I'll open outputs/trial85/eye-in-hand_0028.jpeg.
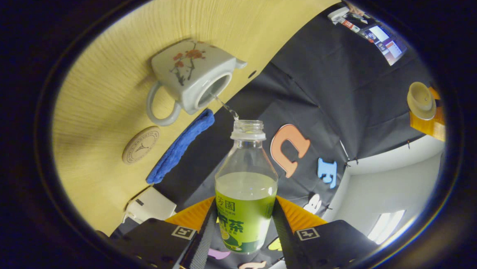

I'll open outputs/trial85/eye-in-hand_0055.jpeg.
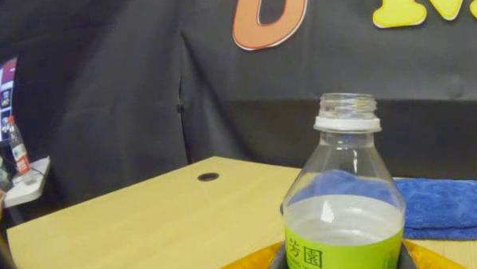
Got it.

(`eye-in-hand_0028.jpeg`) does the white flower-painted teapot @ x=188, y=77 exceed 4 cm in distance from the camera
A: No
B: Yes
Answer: B
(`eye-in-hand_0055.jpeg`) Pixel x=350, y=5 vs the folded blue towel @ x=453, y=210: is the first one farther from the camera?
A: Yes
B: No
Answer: A
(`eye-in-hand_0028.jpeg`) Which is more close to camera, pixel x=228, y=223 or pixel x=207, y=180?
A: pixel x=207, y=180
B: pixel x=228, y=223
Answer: B
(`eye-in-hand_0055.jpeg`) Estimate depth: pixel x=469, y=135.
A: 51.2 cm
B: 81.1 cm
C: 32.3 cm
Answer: C
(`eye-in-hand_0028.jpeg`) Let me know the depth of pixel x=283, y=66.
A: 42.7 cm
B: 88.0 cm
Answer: B
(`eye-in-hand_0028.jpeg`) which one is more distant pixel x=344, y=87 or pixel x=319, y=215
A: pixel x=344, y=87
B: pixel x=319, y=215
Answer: B
